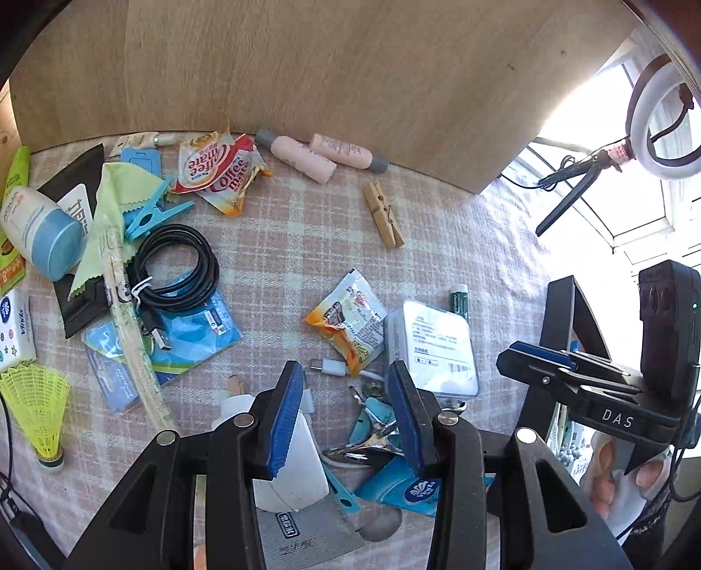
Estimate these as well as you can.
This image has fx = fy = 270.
Before the grasp: does the orange snack packet at (350, 324) fit within a 30 millimetres grip aperture? True or false?
False.
Pick the farther one: the blue tissue pack at (403, 487) or the blue clip at (153, 210).
The blue tissue pack.
how far away is the tin box at (433, 346) from the orange snack packet at (350, 324)
(in mm) No need to be exact. Spell it out.
Fifty-five millimetres.
Tell me how far into the scene the orange snack packet at (350, 324) sits, measured from the camera. (in mm) No need to be exact. Spell it out.
One hundred sixty-eight millimetres.
